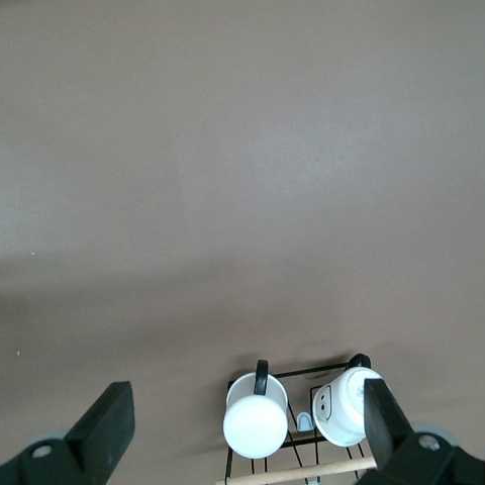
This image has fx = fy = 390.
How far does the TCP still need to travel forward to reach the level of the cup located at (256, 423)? Approx. 326 mm.
